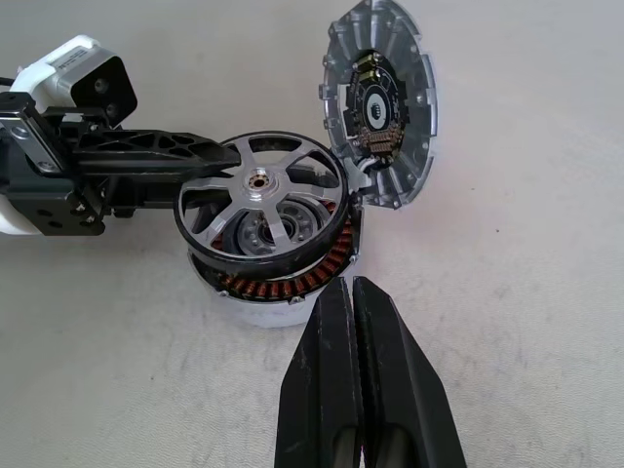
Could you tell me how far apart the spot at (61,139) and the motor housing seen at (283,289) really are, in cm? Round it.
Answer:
That's roughly 11 centimeters.
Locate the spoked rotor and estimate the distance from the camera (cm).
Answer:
(260,209), 16 centimeters
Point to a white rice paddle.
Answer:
I don't see a white rice paddle.
